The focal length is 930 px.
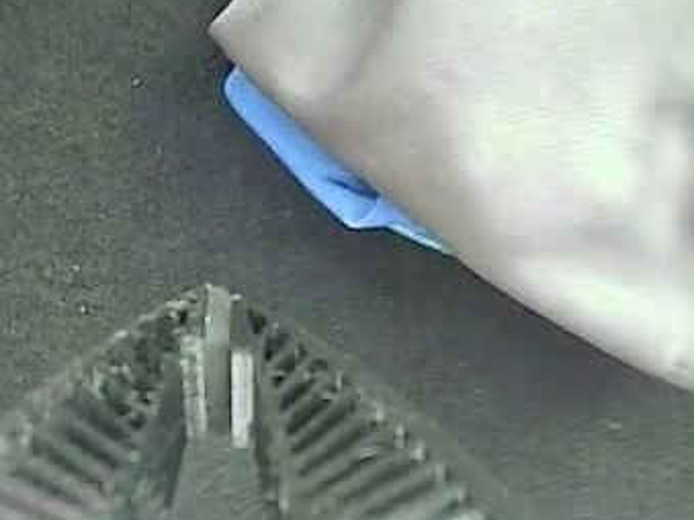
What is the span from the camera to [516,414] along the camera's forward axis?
0.936ft

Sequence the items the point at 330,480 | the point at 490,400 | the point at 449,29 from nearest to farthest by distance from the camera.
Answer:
1. the point at 330,480
2. the point at 449,29
3. the point at 490,400

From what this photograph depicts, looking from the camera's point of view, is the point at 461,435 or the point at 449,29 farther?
the point at 461,435

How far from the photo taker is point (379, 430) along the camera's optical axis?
103 millimetres

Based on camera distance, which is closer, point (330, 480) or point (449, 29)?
point (330, 480)

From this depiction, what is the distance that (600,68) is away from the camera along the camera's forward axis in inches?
7.79

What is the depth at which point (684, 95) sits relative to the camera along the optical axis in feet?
0.676

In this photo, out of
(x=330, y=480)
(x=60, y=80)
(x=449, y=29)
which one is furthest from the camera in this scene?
(x=60, y=80)

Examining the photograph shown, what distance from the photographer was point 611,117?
0.666ft

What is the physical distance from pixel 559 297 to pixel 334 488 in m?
0.128

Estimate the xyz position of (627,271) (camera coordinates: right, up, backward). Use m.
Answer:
(0.062, -0.002, -0.215)

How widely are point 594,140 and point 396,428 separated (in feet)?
0.392

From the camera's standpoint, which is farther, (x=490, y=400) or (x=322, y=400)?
(x=490, y=400)

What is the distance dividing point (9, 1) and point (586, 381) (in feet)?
0.632

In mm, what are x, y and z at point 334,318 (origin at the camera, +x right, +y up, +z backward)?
(-4, -16, -266)

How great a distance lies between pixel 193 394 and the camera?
4.62 inches

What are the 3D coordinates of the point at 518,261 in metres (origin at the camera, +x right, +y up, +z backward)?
(0.037, 0.000, -0.209)

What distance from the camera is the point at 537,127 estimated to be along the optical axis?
0.199 m

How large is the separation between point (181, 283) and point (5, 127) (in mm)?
63

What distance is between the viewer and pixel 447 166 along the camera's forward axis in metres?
0.199

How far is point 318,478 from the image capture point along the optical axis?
9.6cm

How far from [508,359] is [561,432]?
3.1 cm

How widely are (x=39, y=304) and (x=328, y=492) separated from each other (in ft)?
0.591
